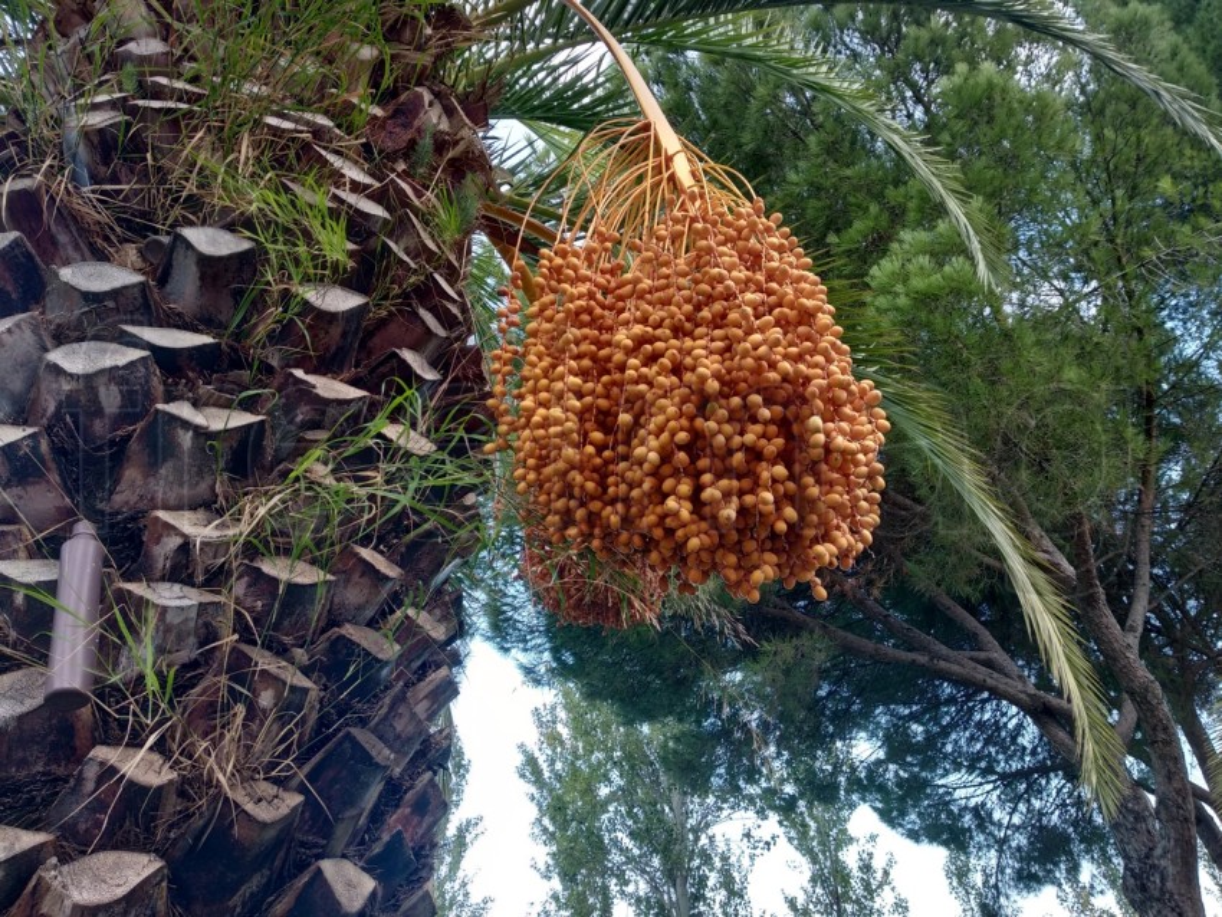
Can u tell how long the metal pipe on trunk at (75, 621) is
19 centimetres.
In the real world, how wide is the metal pipe on trunk at (75, 621)?
4 centimetres.
What is the depth value of the metal pipe on trunk at (75, 621)?
159 centimetres.
